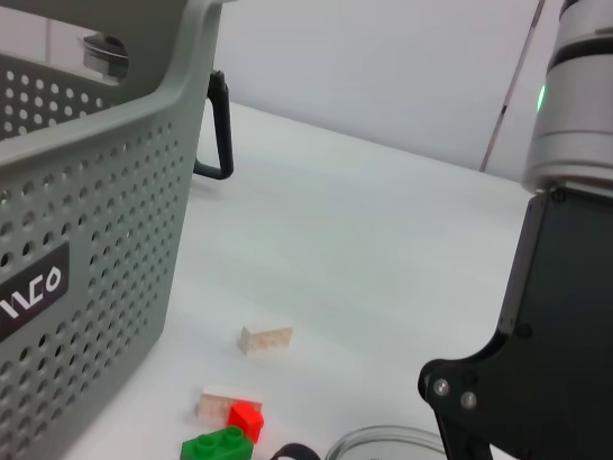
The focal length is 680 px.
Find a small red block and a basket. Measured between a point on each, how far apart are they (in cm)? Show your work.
Small red block: pixel (245, 417), depth ≈ 33.0 cm
Basket: pixel (37, 238), depth ≈ 22.2 cm
Gap in the image plane ≈ 10.5 cm
Depth gap = 33.0 - 22.2 = 10.8 cm
Straight-line distance = √(gap in the image plane² + depth gap²) = √(10.5² + 10.8²) = 15.1 cm
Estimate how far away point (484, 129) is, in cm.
85.2
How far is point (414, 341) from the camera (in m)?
0.455
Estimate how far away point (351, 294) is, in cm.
49.9
